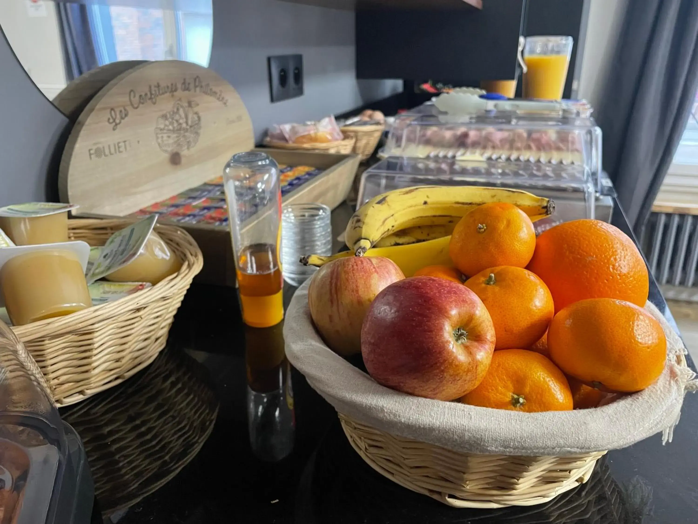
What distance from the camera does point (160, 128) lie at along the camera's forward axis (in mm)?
936

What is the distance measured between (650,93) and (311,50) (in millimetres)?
1419

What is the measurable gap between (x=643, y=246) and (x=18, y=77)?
93.4 inches

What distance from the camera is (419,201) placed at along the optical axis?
29.1 inches

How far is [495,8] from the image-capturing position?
1496 mm

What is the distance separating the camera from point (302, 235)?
857mm

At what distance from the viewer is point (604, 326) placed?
40 cm

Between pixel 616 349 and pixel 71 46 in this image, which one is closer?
pixel 616 349

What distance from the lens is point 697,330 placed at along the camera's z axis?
6.80ft

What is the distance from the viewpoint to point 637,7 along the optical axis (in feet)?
6.62

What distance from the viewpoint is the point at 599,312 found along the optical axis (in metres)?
0.41

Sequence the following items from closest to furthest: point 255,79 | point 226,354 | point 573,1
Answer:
point 226,354, point 255,79, point 573,1

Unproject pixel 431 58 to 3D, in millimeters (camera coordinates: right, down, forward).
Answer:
(256, -631, 1612)

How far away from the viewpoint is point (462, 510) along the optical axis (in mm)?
433

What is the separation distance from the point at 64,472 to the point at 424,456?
26 centimetres

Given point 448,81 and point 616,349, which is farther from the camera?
point 448,81

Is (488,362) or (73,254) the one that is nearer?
(488,362)

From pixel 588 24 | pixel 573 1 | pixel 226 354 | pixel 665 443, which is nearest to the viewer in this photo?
pixel 665 443

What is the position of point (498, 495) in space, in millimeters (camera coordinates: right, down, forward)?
(120, 186, 416)

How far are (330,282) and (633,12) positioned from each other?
7.10ft

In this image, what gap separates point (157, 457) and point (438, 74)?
1.43m

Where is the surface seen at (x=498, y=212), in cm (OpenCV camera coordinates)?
(15, -5, 53)

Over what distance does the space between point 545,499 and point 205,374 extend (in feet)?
1.27
